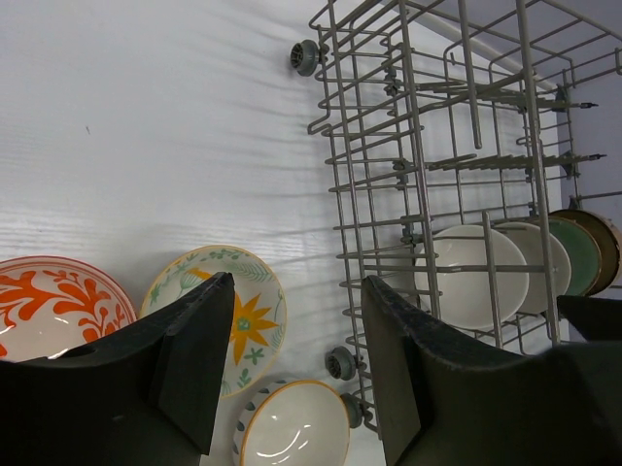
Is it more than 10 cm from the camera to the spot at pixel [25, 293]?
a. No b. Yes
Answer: b
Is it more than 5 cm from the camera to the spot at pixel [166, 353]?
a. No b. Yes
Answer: b
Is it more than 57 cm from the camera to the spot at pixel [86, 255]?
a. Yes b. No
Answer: b
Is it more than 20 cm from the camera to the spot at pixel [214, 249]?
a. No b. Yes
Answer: b
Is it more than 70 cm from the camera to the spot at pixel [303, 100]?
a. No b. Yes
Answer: a
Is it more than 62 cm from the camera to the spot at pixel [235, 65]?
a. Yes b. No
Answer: b
